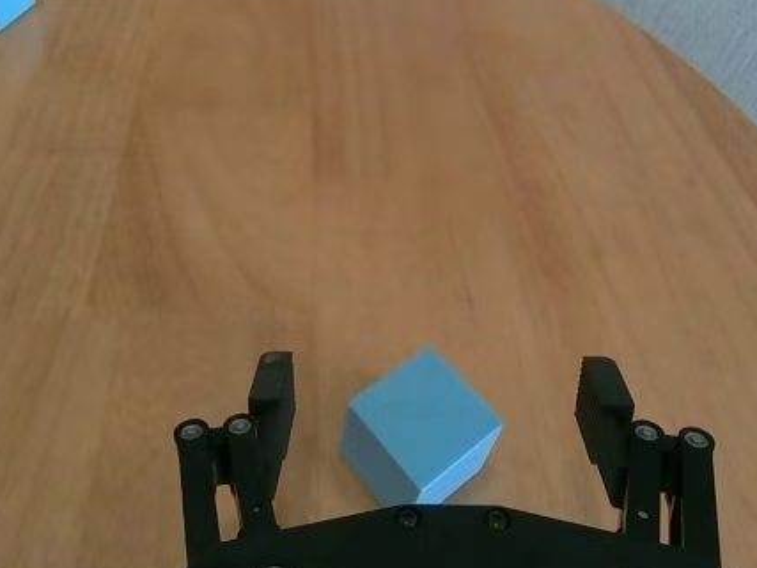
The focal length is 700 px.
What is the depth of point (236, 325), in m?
0.231
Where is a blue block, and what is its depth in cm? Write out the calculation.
Pixel: (421, 432)
Edge pixels: (362, 478), (472, 391)
Apparent size = √((472 − 362)² + (478 − 391)²) = 140 px
Actual size ≈ 3.9 cm
Depth = focal length × actual size / apparent size = 700 × 3.9 / 140 = 19.5 cm
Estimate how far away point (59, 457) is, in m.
0.193
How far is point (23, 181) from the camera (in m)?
0.261
